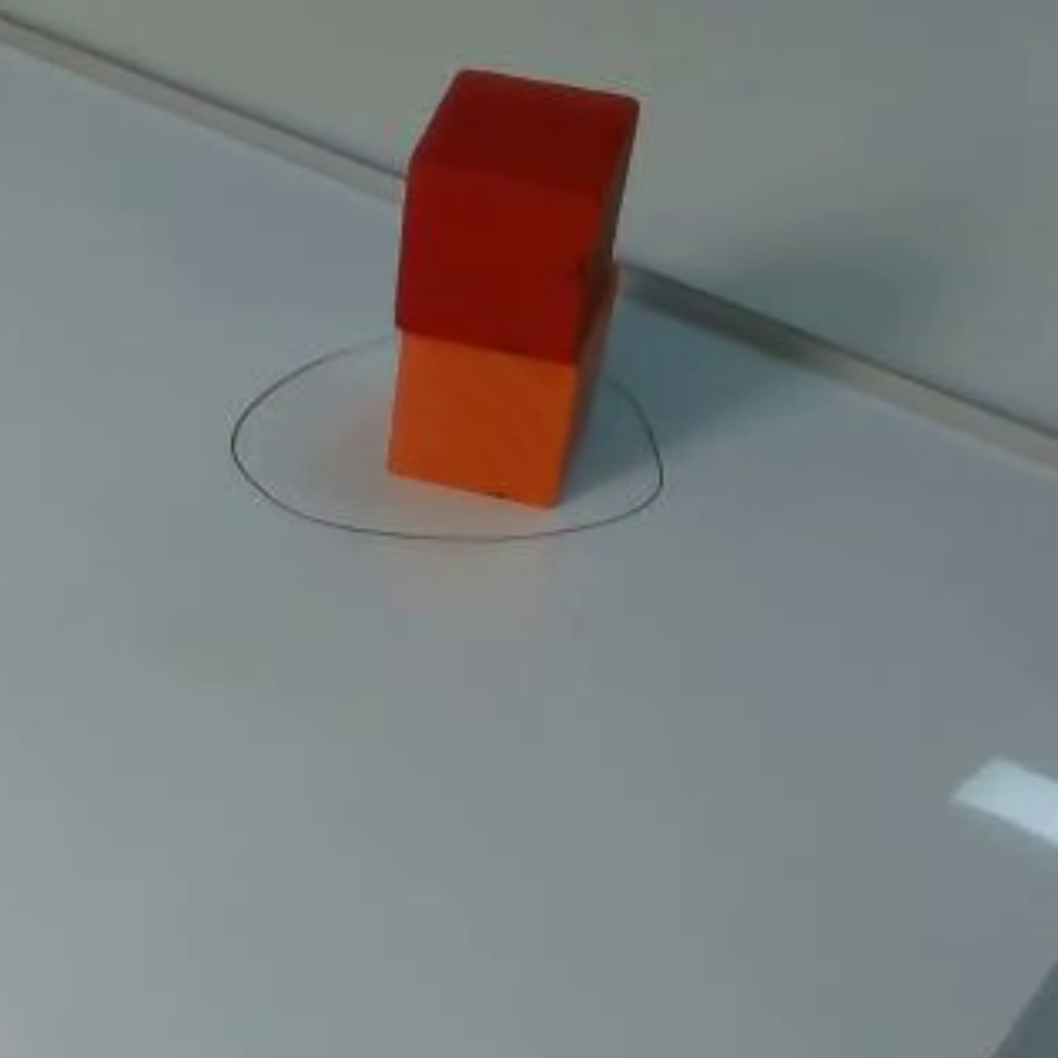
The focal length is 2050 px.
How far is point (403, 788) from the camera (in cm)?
52.4
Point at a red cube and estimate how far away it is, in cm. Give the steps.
Location: (517, 165)
Edges: (484, 347), (535, 80)
Apparent size = √((535 - 484)² + (347 - 80)²) = 272 px
True size ≈ 6.9 cm
Distance = focal length × true size / apparent size = 2050 × 6.9 / 272 = 52.0 cm
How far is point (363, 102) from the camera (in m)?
0.751
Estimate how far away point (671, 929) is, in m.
0.492
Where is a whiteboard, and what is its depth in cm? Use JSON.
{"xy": [480, 959], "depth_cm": 48.7}
